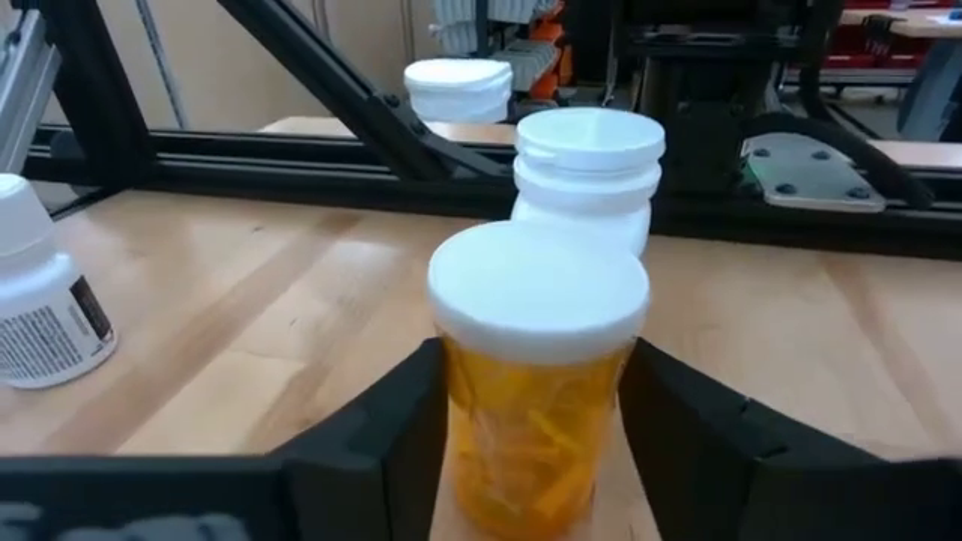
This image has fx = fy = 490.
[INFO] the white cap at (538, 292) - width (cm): 4.0
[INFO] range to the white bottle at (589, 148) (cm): 11.3
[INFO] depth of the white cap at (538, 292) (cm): 9.0
